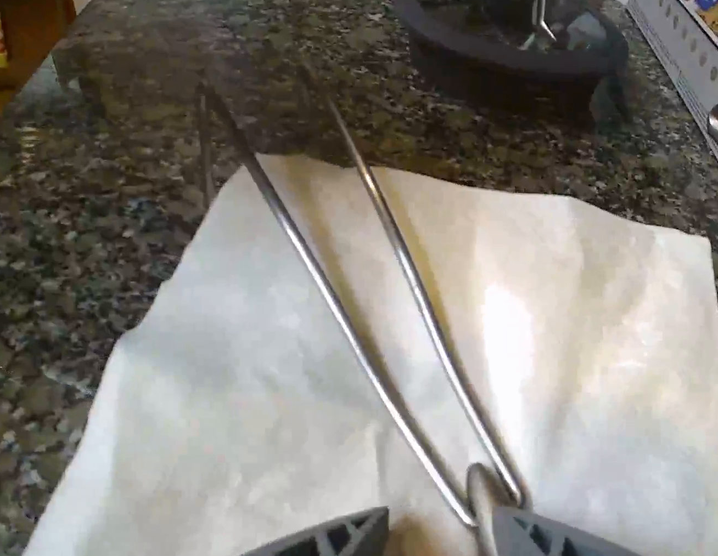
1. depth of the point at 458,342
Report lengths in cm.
Around 15.1 centimetres.
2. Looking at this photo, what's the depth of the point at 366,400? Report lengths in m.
Around 0.142 metres.
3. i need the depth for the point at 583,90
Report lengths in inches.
Around 12.3 inches.
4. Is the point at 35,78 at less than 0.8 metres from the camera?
Yes.
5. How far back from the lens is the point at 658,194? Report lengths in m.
Around 0.282 metres.
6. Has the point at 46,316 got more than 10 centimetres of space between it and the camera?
Yes.
